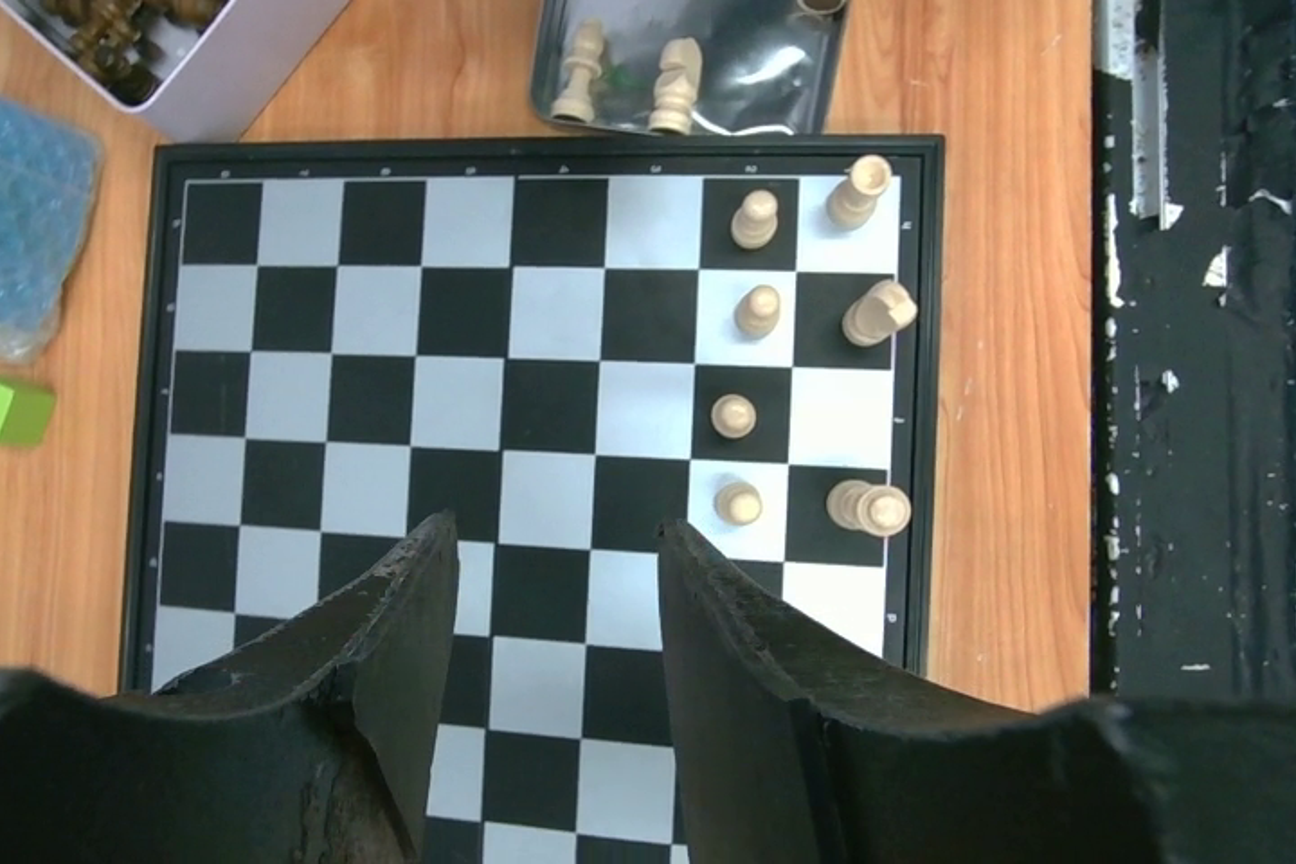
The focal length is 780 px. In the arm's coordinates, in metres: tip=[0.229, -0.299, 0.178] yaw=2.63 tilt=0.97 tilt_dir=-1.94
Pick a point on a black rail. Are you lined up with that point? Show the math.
Black rail: pixel (1210, 360)
Spot straight below the gripper: (633, 510)
Error right in the picture ≈ 0.211 m
Error up in the picture ≈ 0.058 m
Picture right, in the arm's axes = (cos(yaw), sin(yaw)) = (cos(2.63), sin(2.63)) = (-0.872, 0.490)
Picture up, in the arm's axes = (-sin(yaw), cos(yaw)) = (-0.490, -0.872)
Move = error right * picture right + error up * picture up = 0.211 * (-0.872, 0.490) + 0.058 * (-0.490, -0.872) = (-0.212, 0.053) m
New position = tip + move = (0.229, -0.299) + (-0.212, 0.053) = (0.017, -0.246) m
Length of the move = sqrt((-0.212)^2 + 0.053^2) = 0.219 m
Lined up (within 0.02 m)? 0.219 >= 0.02, so no
